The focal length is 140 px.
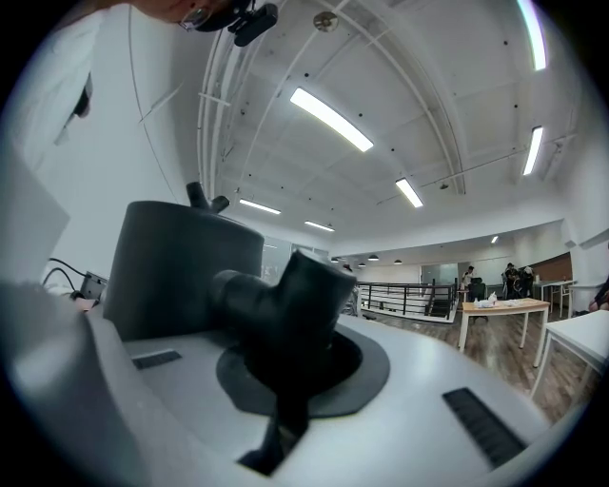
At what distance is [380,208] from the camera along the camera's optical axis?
514.5 cm

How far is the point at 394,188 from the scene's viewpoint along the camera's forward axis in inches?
155.18

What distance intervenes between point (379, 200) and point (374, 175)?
1349 mm

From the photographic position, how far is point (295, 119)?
234.1cm

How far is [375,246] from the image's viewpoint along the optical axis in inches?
210.62

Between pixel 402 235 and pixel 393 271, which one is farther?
pixel 393 271

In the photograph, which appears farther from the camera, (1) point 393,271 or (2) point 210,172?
(1) point 393,271

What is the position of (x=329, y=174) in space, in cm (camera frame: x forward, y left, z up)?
(392.8, -69.8, 190.1)

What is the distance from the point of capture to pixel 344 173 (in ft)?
12.454

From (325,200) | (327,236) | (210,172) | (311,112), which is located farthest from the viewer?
(327,236)

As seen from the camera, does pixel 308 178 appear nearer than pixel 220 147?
No

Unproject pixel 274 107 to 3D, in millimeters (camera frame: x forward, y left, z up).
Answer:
(2109, 587, 2492)

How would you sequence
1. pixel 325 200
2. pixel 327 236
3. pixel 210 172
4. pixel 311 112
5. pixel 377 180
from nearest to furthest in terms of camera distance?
pixel 311 112 → pixel 210 172 → pixel 377 180 → pixel 325 200 → pixel 327 236

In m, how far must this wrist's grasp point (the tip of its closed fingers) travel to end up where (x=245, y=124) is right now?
3.687

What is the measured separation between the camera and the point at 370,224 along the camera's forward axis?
5643 mm

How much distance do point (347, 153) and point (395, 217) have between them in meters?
3.113

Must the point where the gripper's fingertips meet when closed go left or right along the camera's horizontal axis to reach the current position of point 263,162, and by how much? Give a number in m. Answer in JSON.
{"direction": "left", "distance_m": 1.178}

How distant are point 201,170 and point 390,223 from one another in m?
5.942

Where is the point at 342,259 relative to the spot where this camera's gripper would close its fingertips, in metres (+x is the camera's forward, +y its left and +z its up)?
(7.221, -1.908, -0.953)

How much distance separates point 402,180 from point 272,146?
296.3 centimetres

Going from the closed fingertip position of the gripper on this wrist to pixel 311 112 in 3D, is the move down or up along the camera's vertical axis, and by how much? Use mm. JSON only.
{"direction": "up", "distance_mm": 1620}

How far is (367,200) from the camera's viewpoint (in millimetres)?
4868

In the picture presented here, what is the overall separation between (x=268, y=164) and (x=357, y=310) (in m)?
4.090

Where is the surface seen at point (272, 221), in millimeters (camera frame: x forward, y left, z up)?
(5950, 1396, 796)

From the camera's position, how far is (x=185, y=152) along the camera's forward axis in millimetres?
2181

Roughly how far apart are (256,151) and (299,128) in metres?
1.332

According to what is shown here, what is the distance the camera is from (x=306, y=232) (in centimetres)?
674.7
